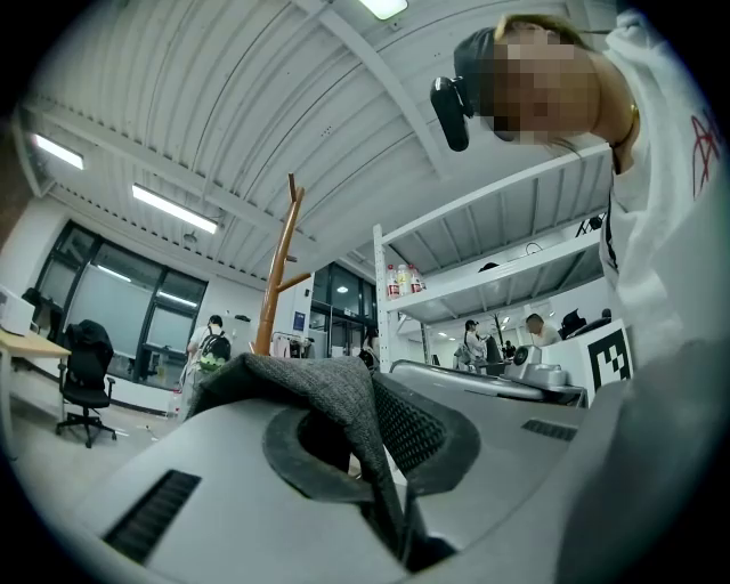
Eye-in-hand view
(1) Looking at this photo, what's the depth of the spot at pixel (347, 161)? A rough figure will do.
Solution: 5 ft
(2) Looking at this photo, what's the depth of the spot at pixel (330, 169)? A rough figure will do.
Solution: 5 ft
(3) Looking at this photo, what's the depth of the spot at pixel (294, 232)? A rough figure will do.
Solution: 7 ft
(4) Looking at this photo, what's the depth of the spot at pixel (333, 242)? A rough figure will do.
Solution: 8 ft
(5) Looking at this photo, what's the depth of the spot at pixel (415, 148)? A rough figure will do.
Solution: 4 ft
